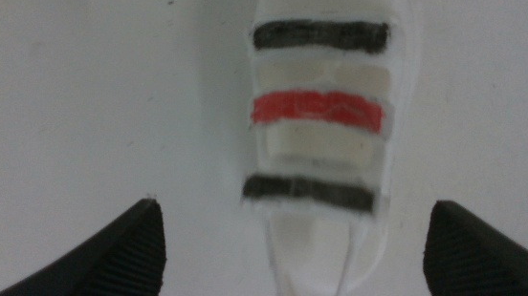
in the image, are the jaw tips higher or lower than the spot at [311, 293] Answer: higher
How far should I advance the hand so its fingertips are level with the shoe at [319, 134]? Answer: 0.015 m
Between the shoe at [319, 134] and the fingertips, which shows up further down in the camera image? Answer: the fingertips
